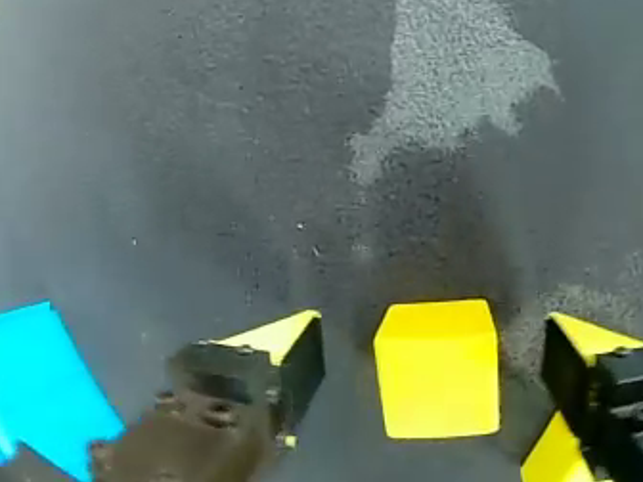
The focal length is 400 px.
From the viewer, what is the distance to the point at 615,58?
0.088 metres

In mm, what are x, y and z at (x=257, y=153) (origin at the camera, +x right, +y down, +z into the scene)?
(-21, -27, 127)

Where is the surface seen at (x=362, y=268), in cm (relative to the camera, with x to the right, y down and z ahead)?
(1.2, 0.8, 12.2)

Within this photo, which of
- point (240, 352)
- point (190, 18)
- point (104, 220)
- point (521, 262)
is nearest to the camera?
point (240, 352)

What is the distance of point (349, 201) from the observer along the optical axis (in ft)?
0.394

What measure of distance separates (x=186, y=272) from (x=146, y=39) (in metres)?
0.090

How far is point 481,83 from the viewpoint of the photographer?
0.103m

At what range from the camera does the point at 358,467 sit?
0.138 metres

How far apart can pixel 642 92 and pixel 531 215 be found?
2.14 inches

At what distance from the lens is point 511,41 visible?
9.8cm

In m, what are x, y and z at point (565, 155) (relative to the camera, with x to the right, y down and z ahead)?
(0.070, -0.023, 0.099)

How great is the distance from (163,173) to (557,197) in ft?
0.437

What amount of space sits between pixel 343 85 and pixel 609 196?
88 mm

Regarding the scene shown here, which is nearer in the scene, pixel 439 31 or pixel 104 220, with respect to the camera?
pixel 439 31

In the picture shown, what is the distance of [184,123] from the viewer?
0.441ft

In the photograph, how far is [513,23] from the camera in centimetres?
9.7

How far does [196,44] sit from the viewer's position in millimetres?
129

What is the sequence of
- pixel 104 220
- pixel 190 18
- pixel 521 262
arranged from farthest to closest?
pixel 104 220 → pixel 190 18 → pixel 521 262

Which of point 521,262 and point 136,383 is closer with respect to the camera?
point 521,262

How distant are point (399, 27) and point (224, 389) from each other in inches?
4.23

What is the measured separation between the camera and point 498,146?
10.5cm

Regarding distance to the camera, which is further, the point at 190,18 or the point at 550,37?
the point at 190,18

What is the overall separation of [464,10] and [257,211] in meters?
0.091
